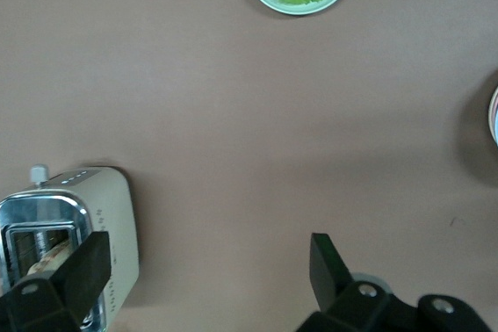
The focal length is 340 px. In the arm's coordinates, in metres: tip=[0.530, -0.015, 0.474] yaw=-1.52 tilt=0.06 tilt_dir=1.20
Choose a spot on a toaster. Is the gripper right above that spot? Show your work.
Toaster: at (44, 221)
Going straight down, the gripper lands at: (240, 142)
Error right in the image ≈ -0.276 m
Error up in the image ≈ -0.090 m
Image right, in the arm's axes = (cos(yaw), sin(yaw)) = (cos(-1.52), sin(-1.52)) = (0.051, -0.999)
Image up, in the arm's axes = (-sin(yaw), cos(yaw)) = (0.999, 0.051)
Move = error right · image right + error up · image up = -0.276 · (0.051, -0.999) + (-0.090) · (0.999, 0.051) = (-0.104, 0.271) m
Goal = tip + move = (0.530, -0.015) + (-0.104, 0.271) = (0.426, 0.256) m
Distance to move = √((-0.104)² + 0.271²) = 0.290 m
Lined up (within 0.02 m)? 0.290 ≥ 0.02, so no
